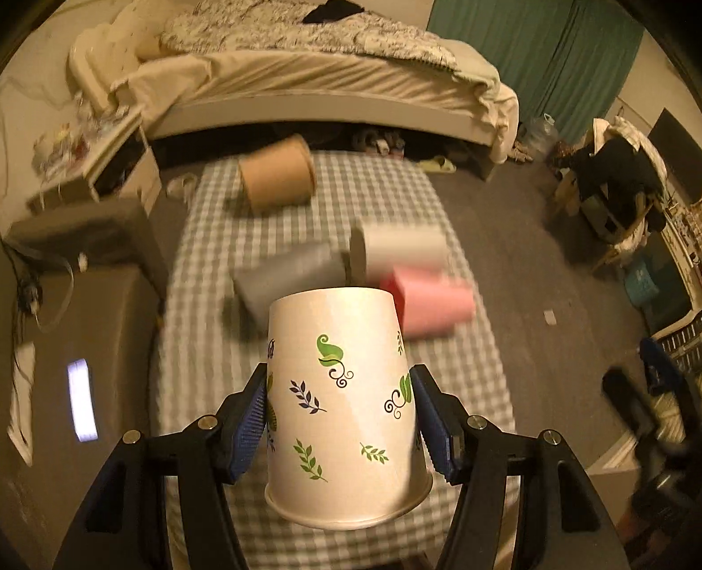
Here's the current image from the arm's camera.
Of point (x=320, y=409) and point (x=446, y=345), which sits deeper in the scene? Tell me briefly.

Of point (x=320, y=409) and point (x=446, y=345), the one farther from the camera is point (x=446, y=345).

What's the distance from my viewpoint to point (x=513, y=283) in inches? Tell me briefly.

Looking through the camera, point (x=513, y=283) is about 41.5 in away.

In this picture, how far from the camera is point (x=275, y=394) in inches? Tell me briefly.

Point (x=275, y=394) appears at a camera distance of 3.6 in.

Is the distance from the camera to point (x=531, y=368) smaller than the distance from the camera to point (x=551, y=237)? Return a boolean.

true

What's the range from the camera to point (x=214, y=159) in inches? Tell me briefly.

The distance between the lens and point (x=214, y=159) is 46.3 in.

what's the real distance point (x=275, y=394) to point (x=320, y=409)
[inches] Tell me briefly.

Point (x=275, y=394) and point (x=320, y=409) are 0.8 in apart.

